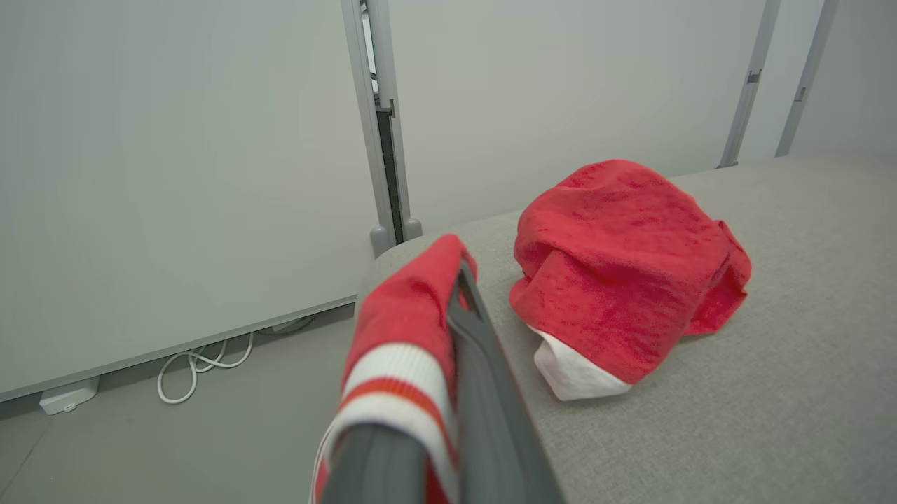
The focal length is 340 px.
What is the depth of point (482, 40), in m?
0.666
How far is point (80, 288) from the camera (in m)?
0.598
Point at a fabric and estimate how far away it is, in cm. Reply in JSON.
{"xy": [755, 424], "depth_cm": 19.6}
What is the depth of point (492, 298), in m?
0.326
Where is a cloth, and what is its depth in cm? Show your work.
Position in the image: (636, 267)
Edge pixels: (532, 327), (703, 212)
Apparent size = √((703 - 532)² + (327 - 212)²) = 206 px
Actual size ≈ 12.6 cm
Distance = focal length × actual size / apparent size = 340 × 12.6 / 206 = 20.8 cm
